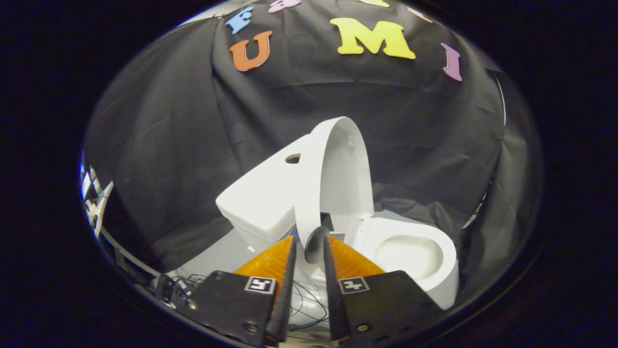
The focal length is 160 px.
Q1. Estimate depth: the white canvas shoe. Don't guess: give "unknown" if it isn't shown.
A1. unknown

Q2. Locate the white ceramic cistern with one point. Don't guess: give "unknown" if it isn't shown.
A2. (260, 197)

